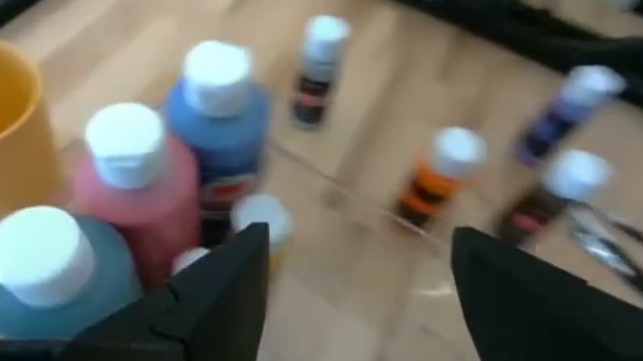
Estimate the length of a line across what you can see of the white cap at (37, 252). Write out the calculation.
Physical size ≈ 3.2 cm
Edge pixels: (17, 212), (62, 302)
Size in pixels = √((62 − 17)² + (302 − 212)²) = 101 px
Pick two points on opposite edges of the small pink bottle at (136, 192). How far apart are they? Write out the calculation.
Physical size ≈ 4.4 cm
Edge pixels: (105, 220), (186, 148)
Size in pixels = √((186 − 105)² + (220 − 148)²) = 108 px
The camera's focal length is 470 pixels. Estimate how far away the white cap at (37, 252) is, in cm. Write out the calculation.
Depth = focal length × physical size / size in pixels = 470 × 3.2 / 101 = 14.9 cm
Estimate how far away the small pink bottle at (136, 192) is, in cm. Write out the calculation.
Depth = focal length × physical size / size in pixels = 470 × 4.4 / 108 = 19.1 cm
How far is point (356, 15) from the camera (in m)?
0.500
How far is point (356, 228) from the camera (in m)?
0.358
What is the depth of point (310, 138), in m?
0.398
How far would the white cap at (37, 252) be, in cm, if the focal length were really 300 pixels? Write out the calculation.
Depth = focal length × physical size / size in pixels = 300 × 3.2 / 101 = 9.5 cm
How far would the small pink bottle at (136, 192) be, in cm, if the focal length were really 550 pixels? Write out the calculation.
Depth = focal length × physical size / size in pixels = 550 × 4.4 / 108 = 22.4 cm
